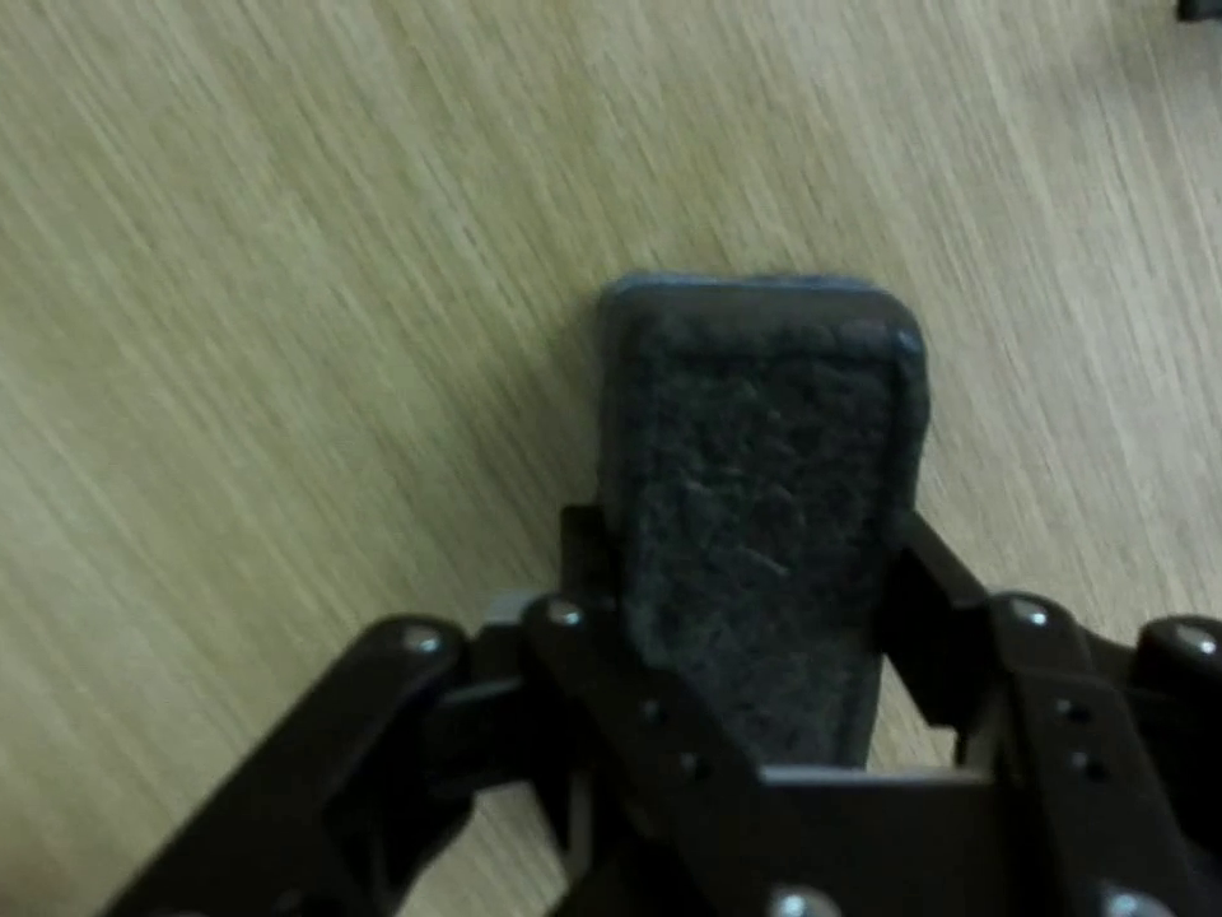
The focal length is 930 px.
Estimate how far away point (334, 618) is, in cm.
18.5
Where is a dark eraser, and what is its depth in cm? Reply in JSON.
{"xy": [774, 496], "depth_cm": 14.2}
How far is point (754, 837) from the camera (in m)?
0.077
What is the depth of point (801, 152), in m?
0.154
